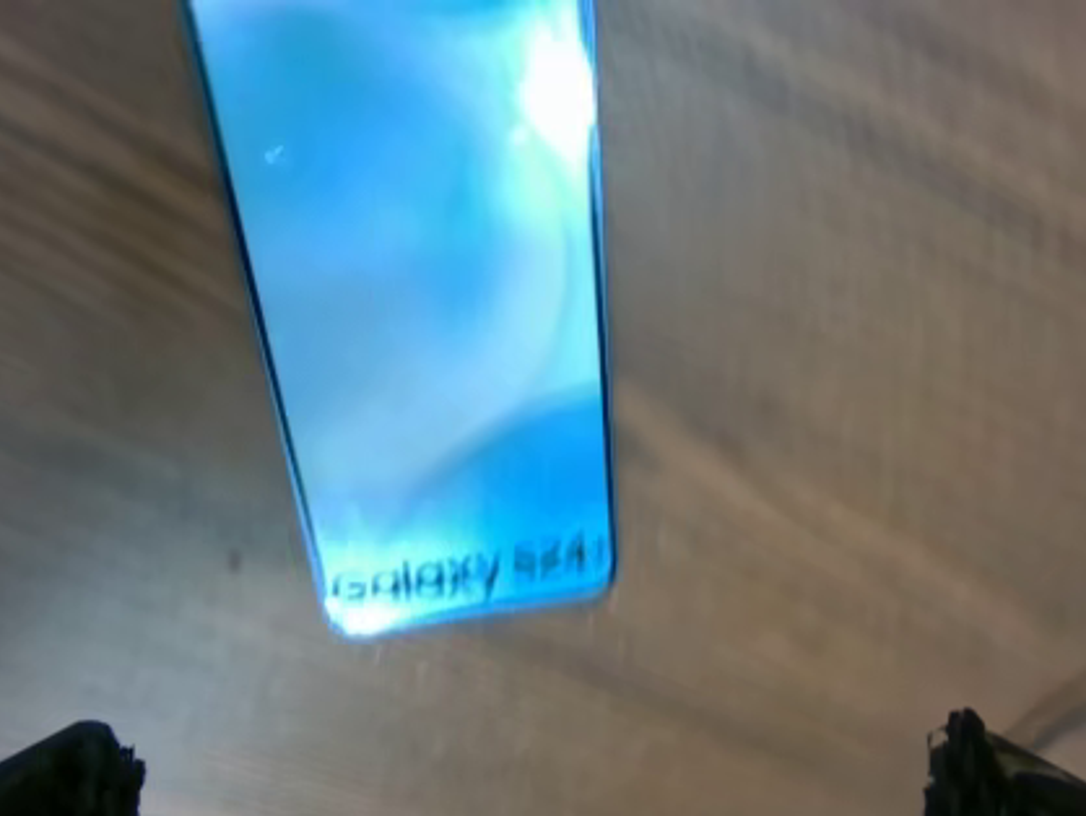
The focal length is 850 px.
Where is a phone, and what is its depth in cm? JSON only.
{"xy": [406, 113], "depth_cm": 16.6}
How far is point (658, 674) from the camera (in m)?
0.248
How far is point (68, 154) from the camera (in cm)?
16.8
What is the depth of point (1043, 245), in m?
0.213
